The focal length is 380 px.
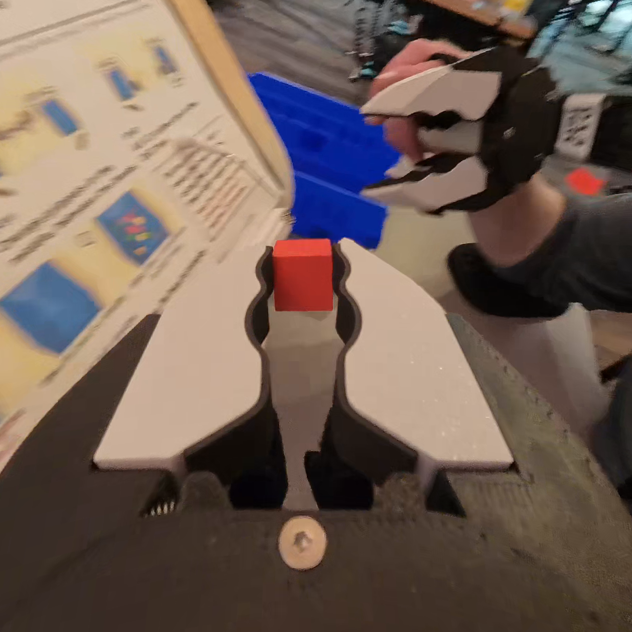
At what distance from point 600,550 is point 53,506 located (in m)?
0.08

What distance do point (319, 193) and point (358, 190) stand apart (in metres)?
0.22

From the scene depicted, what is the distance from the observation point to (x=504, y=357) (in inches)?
19.85

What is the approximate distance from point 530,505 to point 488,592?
0.02 meters

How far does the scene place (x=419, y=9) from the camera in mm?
1406

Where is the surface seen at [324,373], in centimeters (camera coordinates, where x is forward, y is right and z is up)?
(42.3, 0.8, -5.7)

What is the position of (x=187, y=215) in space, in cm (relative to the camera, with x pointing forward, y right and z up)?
(22.4, -7.8, 6.3)

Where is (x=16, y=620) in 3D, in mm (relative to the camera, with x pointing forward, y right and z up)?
(45, -33, -33)

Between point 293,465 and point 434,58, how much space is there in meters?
0.34

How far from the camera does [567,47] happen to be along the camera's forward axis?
170.52 inches

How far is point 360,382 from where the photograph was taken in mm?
78

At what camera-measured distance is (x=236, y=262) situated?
0.11m

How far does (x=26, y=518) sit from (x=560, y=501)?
0.255ft

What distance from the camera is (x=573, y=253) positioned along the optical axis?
438 mm

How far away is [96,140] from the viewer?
0.590ft

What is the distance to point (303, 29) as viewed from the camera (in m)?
2.80

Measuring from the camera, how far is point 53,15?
0.16 meters
